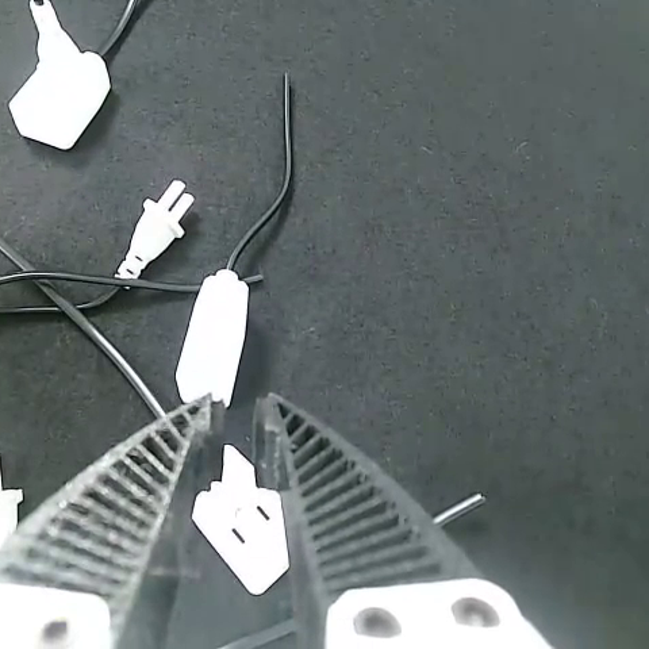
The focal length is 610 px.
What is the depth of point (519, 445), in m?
0.247
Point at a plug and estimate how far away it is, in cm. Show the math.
Position in the image: (53, 107)
Edge pixels: (35, 70), (110, 87)
Size in the image = √((110 - 35)² + (87 - 70)²) = 77 px
Real size ≈ 3.7 cm
Depth = focal length × real size / size in the image = 610 × 3.7 / 77 = 29.3 cm
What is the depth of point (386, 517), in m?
0.099
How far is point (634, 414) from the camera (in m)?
0.252
